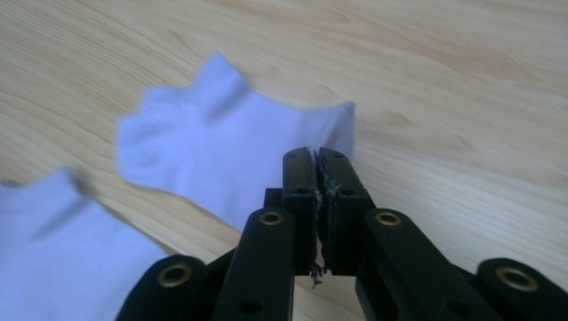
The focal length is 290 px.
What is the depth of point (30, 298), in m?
0.160
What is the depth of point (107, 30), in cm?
23.8
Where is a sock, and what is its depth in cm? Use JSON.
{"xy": [208, 135], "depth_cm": 18.8}
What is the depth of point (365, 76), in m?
0.191
